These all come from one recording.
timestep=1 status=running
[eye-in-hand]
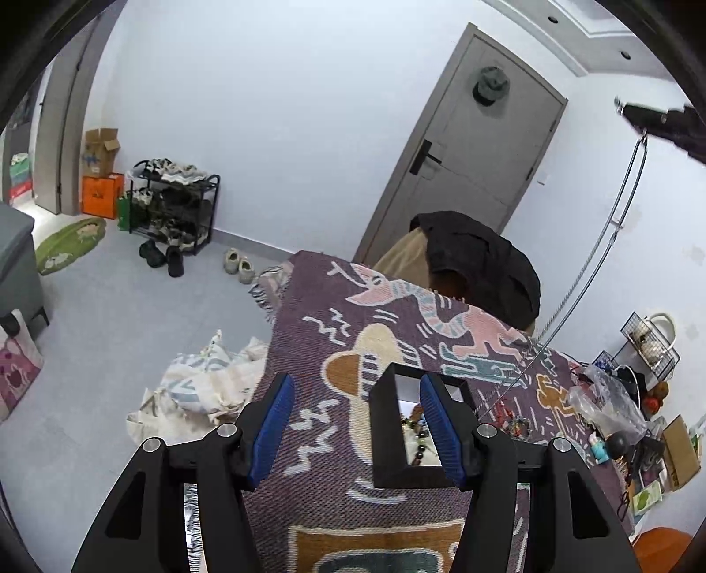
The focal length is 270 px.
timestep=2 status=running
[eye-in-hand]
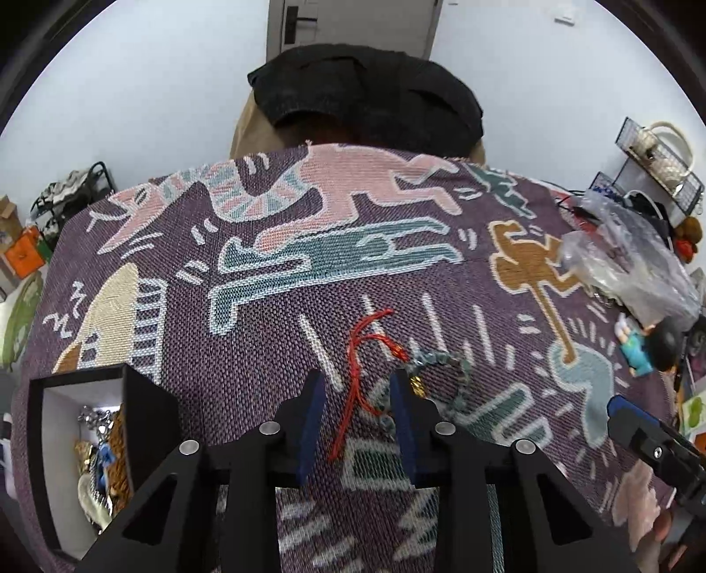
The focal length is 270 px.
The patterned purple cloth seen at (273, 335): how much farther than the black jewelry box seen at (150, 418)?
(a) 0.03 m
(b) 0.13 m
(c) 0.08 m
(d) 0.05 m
c
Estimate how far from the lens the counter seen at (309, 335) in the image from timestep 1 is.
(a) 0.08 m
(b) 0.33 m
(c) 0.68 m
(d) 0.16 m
b
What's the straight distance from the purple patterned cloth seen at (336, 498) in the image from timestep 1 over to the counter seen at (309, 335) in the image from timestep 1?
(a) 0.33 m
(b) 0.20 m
b
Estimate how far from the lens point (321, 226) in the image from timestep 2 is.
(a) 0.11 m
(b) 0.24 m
b
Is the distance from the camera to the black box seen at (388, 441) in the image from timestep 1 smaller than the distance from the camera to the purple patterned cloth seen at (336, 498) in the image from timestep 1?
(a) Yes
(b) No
b
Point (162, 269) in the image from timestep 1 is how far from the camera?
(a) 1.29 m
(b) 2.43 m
a
